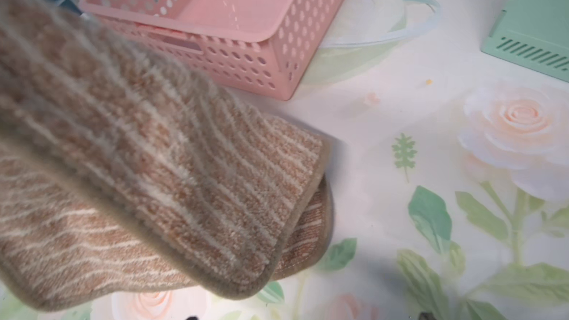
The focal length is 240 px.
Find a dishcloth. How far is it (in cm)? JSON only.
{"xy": [125, 181], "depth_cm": 10.9}
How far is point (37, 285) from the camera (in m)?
0.143
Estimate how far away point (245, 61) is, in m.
0.234
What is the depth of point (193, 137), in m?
0.130
